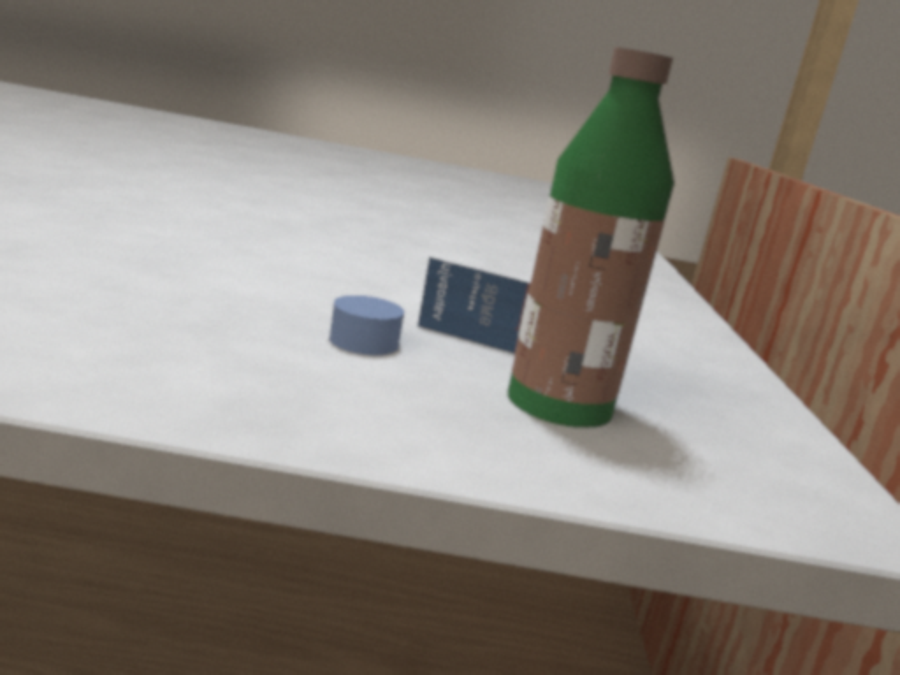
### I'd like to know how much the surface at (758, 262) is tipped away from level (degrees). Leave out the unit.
90

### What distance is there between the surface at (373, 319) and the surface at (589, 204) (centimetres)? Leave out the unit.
14.9

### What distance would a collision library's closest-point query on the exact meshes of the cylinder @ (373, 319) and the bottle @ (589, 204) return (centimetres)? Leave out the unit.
7.6

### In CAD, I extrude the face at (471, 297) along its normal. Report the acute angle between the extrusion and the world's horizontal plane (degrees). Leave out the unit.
0

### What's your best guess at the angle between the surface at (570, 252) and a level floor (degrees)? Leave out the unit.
90

